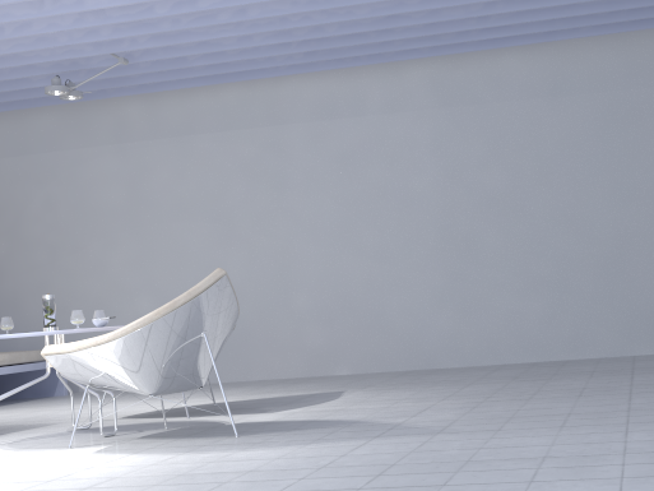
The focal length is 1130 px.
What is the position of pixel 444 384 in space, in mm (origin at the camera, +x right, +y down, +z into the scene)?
(758, 896, 7277)

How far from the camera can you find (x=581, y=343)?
8.85 metres

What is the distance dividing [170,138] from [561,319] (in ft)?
12.1

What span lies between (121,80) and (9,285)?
2325 millimetres

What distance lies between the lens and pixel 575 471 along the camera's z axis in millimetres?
3282

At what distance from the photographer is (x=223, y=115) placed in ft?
32.0

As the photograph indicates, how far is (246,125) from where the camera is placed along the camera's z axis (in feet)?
31.8

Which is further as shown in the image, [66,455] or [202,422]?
[202,422]

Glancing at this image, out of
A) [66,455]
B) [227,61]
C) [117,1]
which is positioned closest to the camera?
[66,455]

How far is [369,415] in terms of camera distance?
5.58 m

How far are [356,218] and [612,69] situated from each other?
94.2 inches

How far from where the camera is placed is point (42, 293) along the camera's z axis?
33.3 feet

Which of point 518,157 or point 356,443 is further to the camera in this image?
point 518,157

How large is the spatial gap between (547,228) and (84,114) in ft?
13.7

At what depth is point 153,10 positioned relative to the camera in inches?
282

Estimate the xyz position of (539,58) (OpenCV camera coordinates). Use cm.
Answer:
(171, -151, 902)

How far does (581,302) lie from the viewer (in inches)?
349

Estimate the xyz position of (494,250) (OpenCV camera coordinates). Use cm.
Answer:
(135, 4, 906)

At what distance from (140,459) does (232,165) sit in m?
5.43

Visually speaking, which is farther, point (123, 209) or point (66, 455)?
point (123, 209)

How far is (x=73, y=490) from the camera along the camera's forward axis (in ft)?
12.4

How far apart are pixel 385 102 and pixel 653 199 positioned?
231cm

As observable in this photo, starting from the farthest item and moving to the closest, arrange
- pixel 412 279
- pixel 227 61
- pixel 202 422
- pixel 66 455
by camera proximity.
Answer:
pixel 412 279, pixel 227 61, pixel 202 422, pixel 66 455
